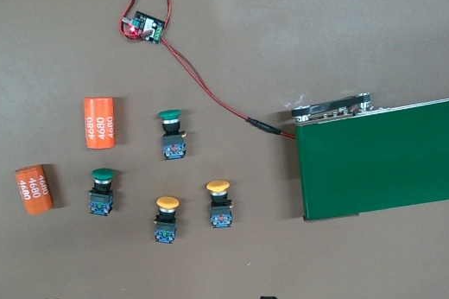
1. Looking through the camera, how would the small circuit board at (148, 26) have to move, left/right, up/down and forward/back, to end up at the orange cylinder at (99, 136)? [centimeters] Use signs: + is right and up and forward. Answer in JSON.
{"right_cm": -8.0, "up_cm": -17.0, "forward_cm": 2.1}
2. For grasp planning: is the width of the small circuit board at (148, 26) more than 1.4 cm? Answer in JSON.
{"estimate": true}
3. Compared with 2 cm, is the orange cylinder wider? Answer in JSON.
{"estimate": true}
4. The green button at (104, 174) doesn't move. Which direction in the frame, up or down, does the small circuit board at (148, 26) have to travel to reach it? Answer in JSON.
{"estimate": "down"}
